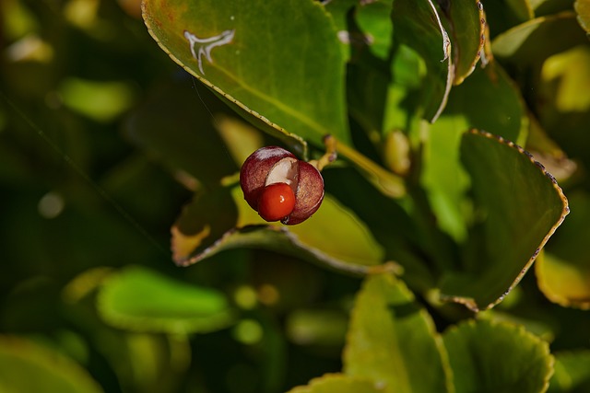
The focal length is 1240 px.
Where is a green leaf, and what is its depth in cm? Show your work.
Position in the image: (253, 231)
Opposite edges: (176, 224), (381, 248)
Size in pixels = √((381 − 176)² + (248 − 224)²) = 206 px
True size ≈ 2.5 cm
Depth = focal length × true size / size in pixels = 1240 × 2.5 / 206 = 15.0 cm
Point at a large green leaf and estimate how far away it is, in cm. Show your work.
Position in the image: (503, 220)
Opposite edges: (485, 308), (518, 146)
Size in pixels = √((518 − 485)² + (308 − 146)²) = 165 px
True size ≈ 1.9 cm
Depth = focal length × true size / size in pixels = 1240 × 1.9 / 165 = 14.3 cm
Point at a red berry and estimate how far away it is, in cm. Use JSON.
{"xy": [276, 202], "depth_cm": 12.1}
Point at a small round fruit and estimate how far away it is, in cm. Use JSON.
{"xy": [281, 186], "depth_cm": 12.2}
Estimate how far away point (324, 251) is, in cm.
15.4
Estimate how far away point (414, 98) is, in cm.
15.4
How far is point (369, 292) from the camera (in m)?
0.16
